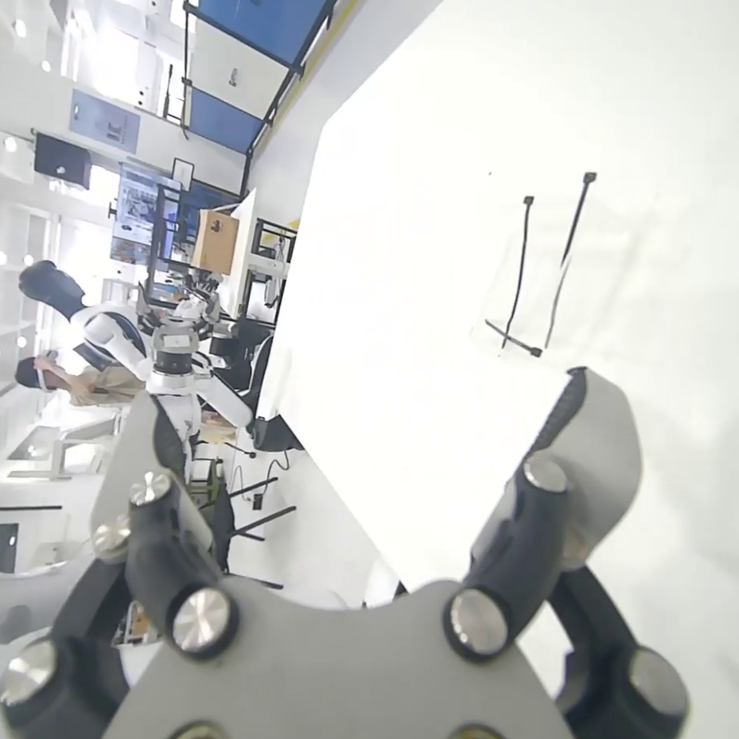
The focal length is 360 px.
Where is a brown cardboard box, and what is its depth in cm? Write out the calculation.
Position in the image: (218, 229)
Edge pixels: (210, 271), (220, 212)
Size in pixels = sqrt((220 - 210)^2 + (271 - 212)^2) = 60 px
Real size: about 30.1 cm
Depth = focal length * real size / size in pixels = 360 * 30.1 / 60 = 180.6 cm
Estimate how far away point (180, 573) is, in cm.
6.8
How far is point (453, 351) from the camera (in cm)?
31.4
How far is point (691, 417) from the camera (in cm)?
16.9
